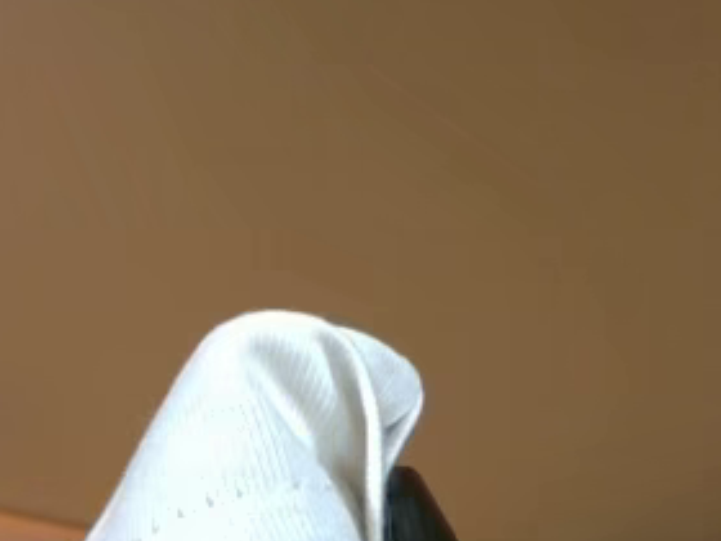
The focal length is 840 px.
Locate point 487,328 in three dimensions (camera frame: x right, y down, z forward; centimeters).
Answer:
(9.4, 4.2, 62.4)

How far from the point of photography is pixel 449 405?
676 mm

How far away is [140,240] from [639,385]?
1.286 feet

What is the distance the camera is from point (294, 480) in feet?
0.303

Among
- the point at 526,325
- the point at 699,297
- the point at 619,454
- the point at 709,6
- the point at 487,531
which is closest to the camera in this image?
the point at 709,6

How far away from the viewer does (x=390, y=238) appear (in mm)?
594

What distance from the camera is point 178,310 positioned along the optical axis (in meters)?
0.681

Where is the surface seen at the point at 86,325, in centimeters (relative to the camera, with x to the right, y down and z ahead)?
(-23.2, 4.6, 71.4)

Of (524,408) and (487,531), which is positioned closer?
(524,408)

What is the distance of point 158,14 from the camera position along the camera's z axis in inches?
20.98

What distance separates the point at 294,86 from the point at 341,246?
12.6 centimetres

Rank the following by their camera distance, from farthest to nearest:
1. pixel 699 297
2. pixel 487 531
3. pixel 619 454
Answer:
pixel 487 531 > pixel 619 454 > pixel 699 297

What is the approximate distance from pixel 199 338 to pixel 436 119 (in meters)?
0.286

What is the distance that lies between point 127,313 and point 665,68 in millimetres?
455

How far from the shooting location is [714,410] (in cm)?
62.3

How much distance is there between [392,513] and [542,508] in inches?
26.87

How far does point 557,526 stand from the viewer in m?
0.730

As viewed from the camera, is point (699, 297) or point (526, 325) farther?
point (526, 325)

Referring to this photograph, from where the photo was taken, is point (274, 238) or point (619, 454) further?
point (619, 454)

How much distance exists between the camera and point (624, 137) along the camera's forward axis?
511mm

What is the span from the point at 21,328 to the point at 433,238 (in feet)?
1.258

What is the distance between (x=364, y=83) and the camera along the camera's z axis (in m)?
0.529

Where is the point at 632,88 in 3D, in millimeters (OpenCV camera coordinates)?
(163, -109, 490)
